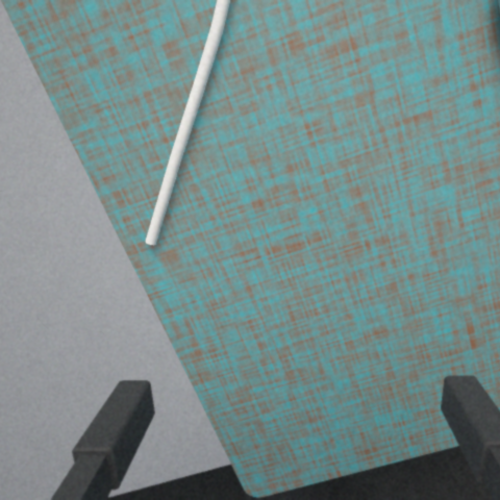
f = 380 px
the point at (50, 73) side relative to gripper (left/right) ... Left
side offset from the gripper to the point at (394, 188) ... Right 0.05 metres
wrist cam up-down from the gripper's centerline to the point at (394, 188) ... Up 0.05 metres
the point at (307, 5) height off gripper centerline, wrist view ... Up 0.12 metres
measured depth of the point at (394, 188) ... 0.18 metres
